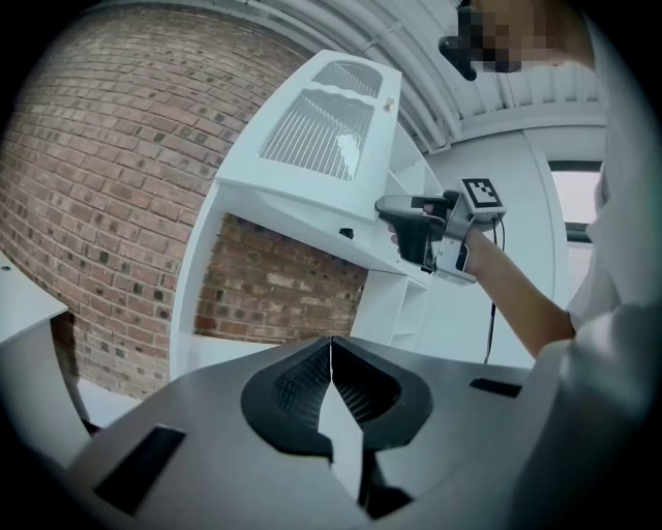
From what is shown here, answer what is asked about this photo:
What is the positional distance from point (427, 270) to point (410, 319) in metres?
0.697

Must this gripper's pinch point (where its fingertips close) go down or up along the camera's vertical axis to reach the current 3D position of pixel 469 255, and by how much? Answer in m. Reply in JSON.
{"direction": "up", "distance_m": 0.063}

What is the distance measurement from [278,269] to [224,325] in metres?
0.312

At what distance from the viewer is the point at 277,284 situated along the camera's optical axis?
0.629m

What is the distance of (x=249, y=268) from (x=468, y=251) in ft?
2.068

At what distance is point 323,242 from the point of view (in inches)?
20.13

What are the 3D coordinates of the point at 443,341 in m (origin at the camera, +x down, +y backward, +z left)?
(0.555, -0.886, -0.793)

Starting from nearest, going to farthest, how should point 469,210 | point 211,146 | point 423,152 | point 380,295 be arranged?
point 469,210 → point 211,146 → point 380,295 → point 423,152

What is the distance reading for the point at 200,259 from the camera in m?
0.295

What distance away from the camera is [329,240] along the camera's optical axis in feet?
1.501

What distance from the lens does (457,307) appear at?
88.5 cm

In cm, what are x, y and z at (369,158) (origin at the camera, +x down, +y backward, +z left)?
(-18.7, -24.8, -7.2)

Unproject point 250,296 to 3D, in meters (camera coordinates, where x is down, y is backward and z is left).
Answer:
(0.136, -0.570, 0.312)

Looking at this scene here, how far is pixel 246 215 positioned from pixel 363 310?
658mm

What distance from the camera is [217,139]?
427 mm

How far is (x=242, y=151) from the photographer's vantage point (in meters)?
0.231

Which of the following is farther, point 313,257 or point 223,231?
point 313,257

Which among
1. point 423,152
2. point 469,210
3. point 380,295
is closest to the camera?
point 469,210

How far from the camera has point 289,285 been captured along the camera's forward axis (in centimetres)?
65.8

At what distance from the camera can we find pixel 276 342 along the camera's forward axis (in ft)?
2.110

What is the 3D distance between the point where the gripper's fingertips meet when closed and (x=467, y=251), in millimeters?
205

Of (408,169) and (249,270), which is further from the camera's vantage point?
(408,169)

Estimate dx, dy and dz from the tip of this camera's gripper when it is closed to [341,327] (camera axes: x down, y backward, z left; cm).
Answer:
(32.6, -75.0, -6.0)

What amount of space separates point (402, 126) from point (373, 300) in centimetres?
155.6

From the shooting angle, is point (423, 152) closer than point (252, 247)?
No

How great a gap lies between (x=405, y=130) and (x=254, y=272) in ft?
5.823

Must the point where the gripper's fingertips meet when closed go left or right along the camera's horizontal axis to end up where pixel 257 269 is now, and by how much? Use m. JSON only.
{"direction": "left", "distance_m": 0.292}
